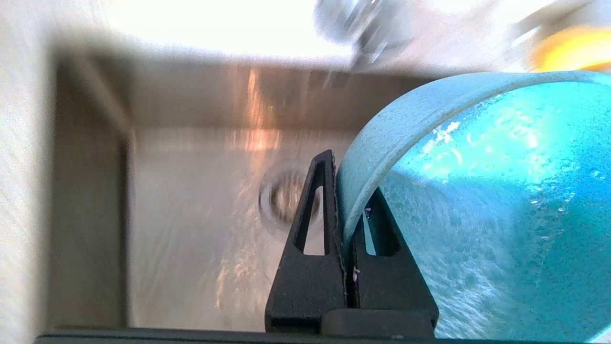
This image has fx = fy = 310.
- Which lies at the greater depth: the teal bowl at 487,190 or the point at 255,232? Answer in a sentence.
- Of the teal bowl at 487,190 and the point at 255,232, the one with the larger depth is the point at 255,232.
- Camera-to-point at 54,290 range? Answer in a sentence.
- The depth of the point at 54,290 is 21.1 centimeters.
- How far does the camera sit from the point at 534,207? Answer in a sentence.
- The estimated depth of the point at 534,207 from the camera is 16.4 centimeters.
- Say the depth of the point at 215,215. Answer in a sentence.
- Along the camera's viewing axis, the point at 215,215 is 45.2 centimeters out.
- Depth check: which is nearer the camera, the point at 489,188 or the point at 400,69? Answer in a sentence.
- Of the point at 489,188 and the point at 400,69, the lower depth value goes to the point at 489,188.
